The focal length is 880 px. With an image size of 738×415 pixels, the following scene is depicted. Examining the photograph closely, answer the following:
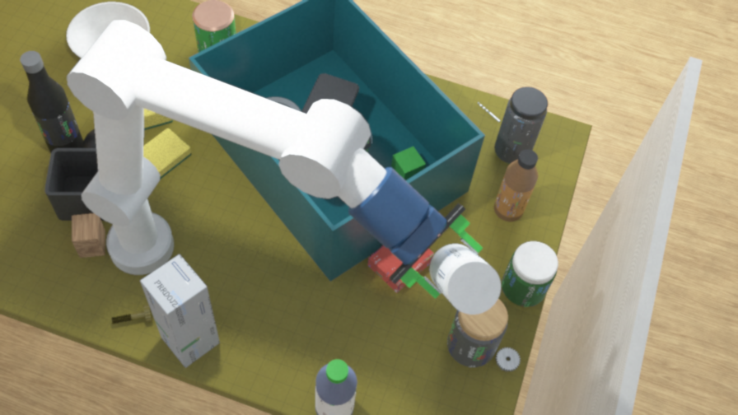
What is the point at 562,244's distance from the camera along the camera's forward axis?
232.2 cm

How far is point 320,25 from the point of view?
1599 millimetres

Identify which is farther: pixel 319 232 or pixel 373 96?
pixel 373 96

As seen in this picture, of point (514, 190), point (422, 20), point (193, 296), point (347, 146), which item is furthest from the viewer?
point (422, 20)

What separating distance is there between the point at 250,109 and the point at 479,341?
1.690 feet

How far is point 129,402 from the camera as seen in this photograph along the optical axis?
6.683ft

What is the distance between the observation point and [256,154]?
4.614ft

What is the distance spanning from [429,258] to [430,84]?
0.285m

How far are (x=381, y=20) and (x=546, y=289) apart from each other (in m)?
1.501

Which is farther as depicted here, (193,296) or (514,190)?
(514,190)

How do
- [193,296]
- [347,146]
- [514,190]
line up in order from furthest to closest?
[514,190], [193,296], [347,146]

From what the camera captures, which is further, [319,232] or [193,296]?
[319,232]

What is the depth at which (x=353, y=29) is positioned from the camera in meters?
1.567

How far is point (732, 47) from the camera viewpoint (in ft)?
8.915

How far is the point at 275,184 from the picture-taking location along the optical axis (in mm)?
1405

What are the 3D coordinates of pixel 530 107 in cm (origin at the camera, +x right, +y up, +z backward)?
(26.7, 16.6, -145.6)

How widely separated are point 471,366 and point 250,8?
165.5 centimetres

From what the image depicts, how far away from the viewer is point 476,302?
1.001 meters

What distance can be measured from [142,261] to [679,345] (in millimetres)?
1412

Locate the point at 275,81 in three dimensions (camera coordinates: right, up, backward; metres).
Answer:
(-0.174, 0.234, -1.635)

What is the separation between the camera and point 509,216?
1.497 m

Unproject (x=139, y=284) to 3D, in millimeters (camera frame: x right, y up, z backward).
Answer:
(-369, -124, -1412)

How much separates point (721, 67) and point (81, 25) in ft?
6.278
